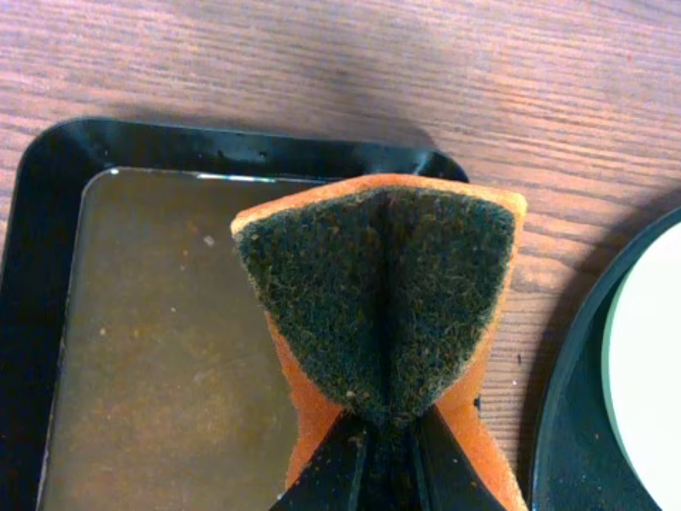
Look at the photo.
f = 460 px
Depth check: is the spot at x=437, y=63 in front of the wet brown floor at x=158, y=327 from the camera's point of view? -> no
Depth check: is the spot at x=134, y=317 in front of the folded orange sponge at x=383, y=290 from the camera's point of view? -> no
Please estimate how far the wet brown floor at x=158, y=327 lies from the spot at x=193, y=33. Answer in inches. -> Approximately 6.0 in.
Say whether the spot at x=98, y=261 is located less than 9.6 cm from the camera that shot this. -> no
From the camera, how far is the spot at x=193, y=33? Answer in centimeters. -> It's about 25.0 cm away.
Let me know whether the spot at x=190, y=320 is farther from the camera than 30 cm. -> no
